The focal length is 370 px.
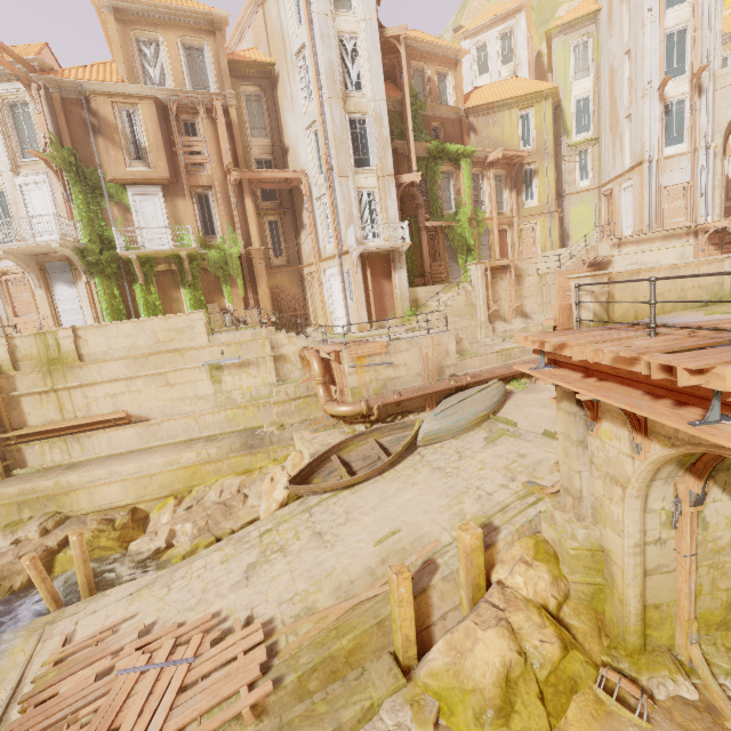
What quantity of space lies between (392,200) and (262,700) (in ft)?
69.6

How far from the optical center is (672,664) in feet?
22.7

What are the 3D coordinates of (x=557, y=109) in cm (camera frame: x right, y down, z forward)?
(1531, -2040, 2908)

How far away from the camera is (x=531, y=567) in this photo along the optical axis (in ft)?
26.4

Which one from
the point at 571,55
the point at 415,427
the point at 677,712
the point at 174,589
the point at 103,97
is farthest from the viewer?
the point at 571,55

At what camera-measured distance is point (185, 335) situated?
1634 cm

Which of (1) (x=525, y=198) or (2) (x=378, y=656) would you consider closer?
(2) (x=378, y=656)

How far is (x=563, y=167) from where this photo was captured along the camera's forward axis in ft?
97.0

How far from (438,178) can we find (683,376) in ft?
80.7

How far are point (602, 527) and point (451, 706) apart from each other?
4.47m

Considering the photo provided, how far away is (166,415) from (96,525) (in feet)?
15.8

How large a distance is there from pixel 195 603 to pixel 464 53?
119 ft

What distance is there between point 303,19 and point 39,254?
728 inches

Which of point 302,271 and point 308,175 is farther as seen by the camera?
point 302,271

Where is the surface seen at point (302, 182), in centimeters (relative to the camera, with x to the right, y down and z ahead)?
(-396, -1144, 2281)

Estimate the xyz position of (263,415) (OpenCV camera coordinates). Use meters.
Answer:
(-4.83, 2.35, 17.27)

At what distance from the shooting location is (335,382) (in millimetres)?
16594

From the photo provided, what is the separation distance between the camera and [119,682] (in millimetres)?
7727

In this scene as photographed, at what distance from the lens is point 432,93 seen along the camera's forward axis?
26688 millimetres

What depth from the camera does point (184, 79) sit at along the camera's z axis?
19828 millimetres

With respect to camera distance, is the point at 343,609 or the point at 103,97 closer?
the point at 343,609

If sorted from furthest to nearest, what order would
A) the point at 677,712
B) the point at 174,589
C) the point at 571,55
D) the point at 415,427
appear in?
the point at 571,55 > the point at 415,427 > the point at 174,589 > the point at 677,712

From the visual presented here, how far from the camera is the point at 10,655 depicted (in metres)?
9.54
